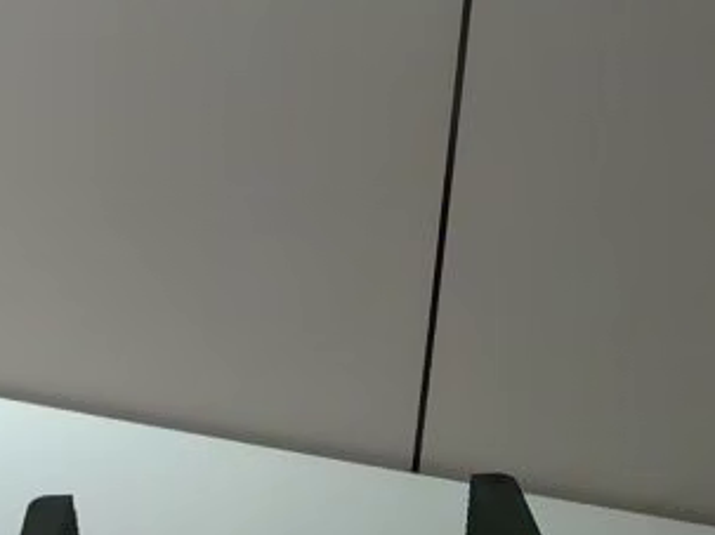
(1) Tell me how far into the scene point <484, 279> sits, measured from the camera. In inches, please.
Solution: 21 inches.
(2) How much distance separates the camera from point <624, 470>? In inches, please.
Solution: 22 inches.
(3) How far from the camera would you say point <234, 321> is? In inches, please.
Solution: 22 inches.
